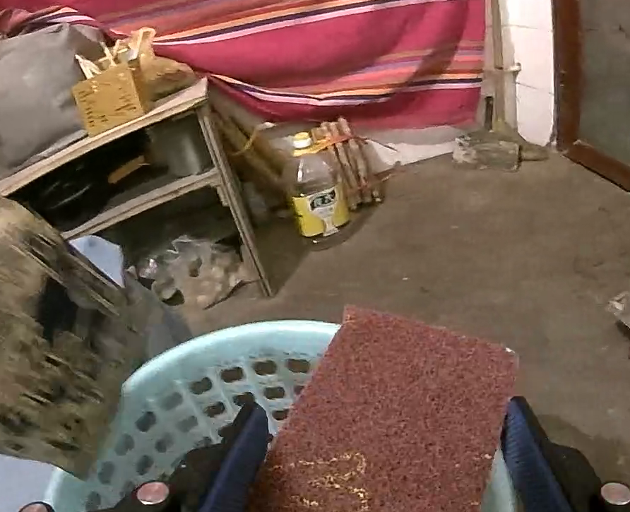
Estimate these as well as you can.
Farther one, the yellow bottle at pixel (318, 196) or the open basket at pixel (154, 387)?
A) the yellow bottle
B) the open basket
A
Let me know the depth of the spot at (355, 163).
A) 0.91 m
B) 1.36 m
C) 0.61 m
B
What's farther from the viewpoint: the spot at (256, 217) or the spot at (278, 308)?
A) the spot at (278, 308)
B) the spot at (256, 217)
B
Compare the depth of the spot at (475, 368) and the spot at (378, 11); which is closer to the camera?
A) the spot at (475, 368)
B) the spot at (378, 11)
A
Can you estimate how far the spot at (222, 87) is from the open basket at pixel (154, 387)?
A) 0.48 m
B) 1.14 m
C) 0.31 m
D) 0.74 m
B
Quick one: depth of the spot at (222, 87)?
A) 1.22 m
B) 2.45 m
C) 4.90 m
A
distance from camera to the spot at (232, 49)?
A) 2.37 m
B) 1.18 m
B
